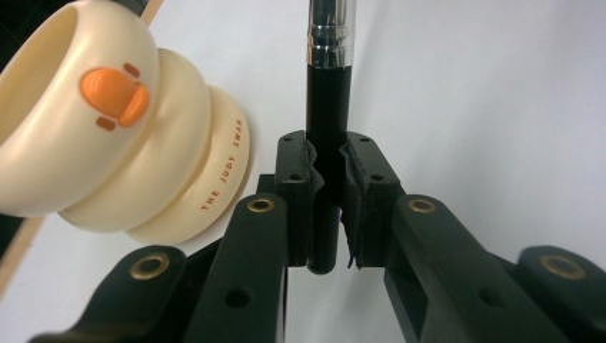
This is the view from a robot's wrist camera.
Which one is deeper in the image, the spot at pixel (458, 250) or the spot at pixel (320, 269)? Answer: spot at pixel (320, 269)
Which of the two, the spot at pixel (568, 186) or the spot at pixel (252, 187), is further from the camera? Answer: spot at pixel (252, 187)
Note to self: check how much farther the spot at pixel (136, 229) is from the camera than the spot at pixel (505, 59). I need it in cm. Answer: 3.2
is the spot at pixel (368, 165) closer than 6 centimetres to the camera Answer: no
Depth to the slim black brush located at (328, 143), please. I need it in cm. Answer: 10.0
